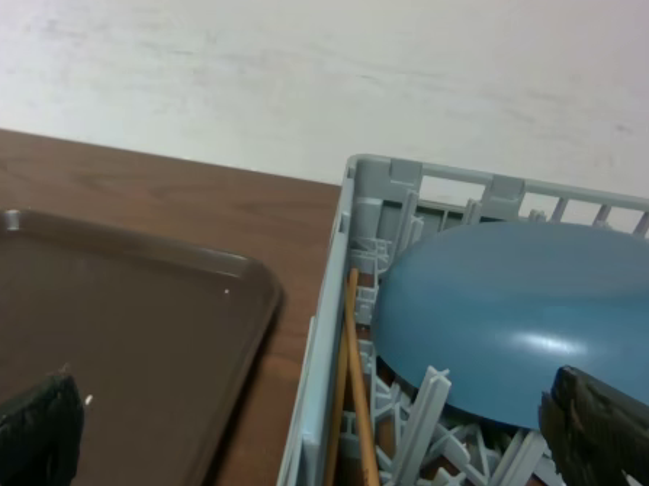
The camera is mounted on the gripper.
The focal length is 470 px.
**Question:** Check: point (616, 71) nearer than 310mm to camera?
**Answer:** nope

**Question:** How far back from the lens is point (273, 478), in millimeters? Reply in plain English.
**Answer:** I'd estimate 256mm.

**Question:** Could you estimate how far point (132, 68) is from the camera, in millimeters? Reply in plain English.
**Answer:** It's roughly 570mm from the lens.

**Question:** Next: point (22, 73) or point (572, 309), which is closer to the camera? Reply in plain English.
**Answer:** Point (572, 309), I think.

